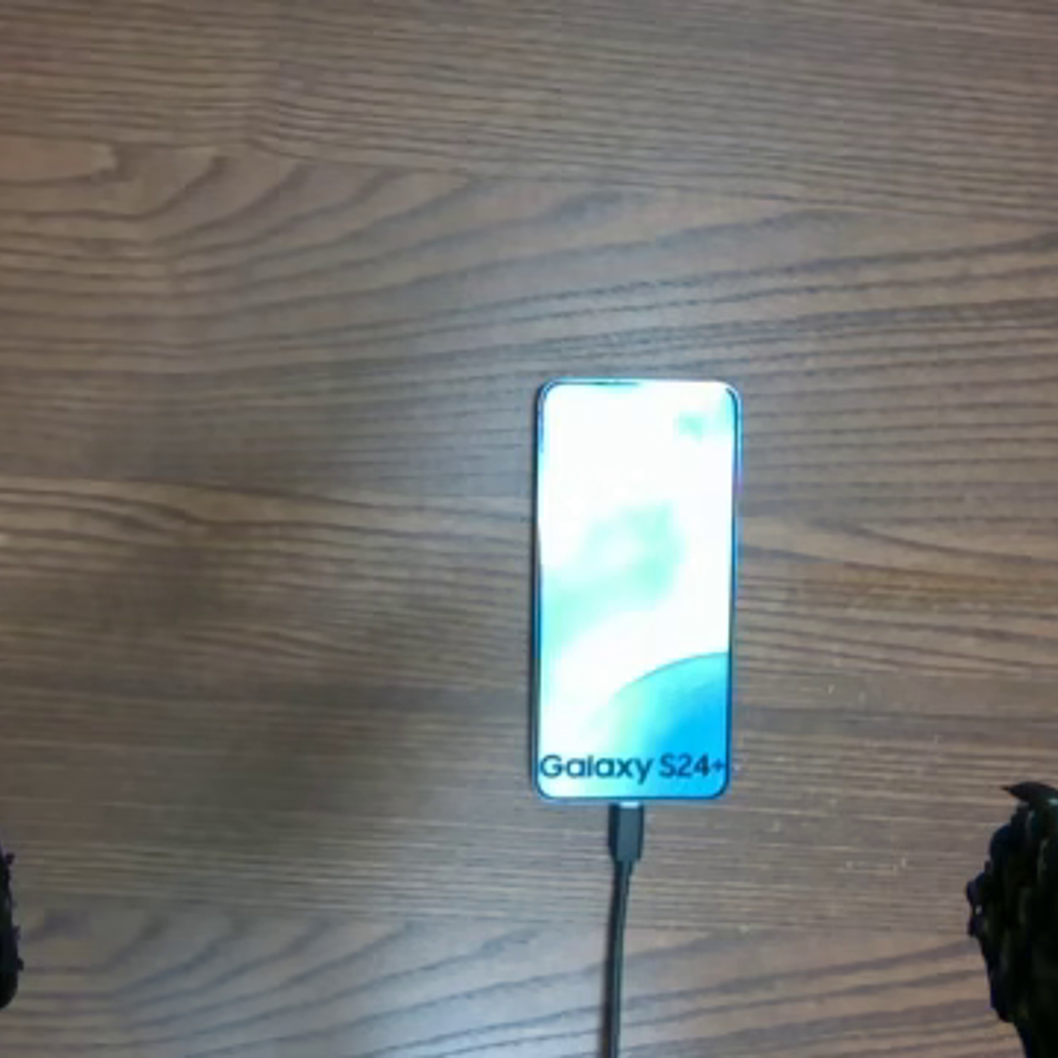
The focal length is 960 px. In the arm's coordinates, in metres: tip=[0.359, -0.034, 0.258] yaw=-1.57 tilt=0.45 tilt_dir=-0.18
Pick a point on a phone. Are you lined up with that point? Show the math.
Phone: pixel (639, 436)
Going straight down, the gripper lands at: (407, 607)
Error right in the picture ≈ 0.085 m
Error up in the picture ≈ 0.065 m
Picture right, in the arm's axes = (cos(yaw), sin(yaw)) = (cos(-1.57), sin(-1.57)) = (0.001, -1.000)
Picture up, in the arm's axes = (-sin(yaw), cos(yaw)) = (1.000, 0.001)
Move = error right * picture right + error up * picture up = 0.085 * (0.001, -1.000) + 0.065 * (1.000, 0.001) = (0.065, -0.085) m
Target = tip + move = (0.359, -0.034) + (0.065, -0.085) = (0.424, -0.119) m
Distance to move = sqrt(0.065^2 + (-0.085)^2) = 0.107 m
Lined up (within 0.02 m)? 0.107 >= 0.02, so no
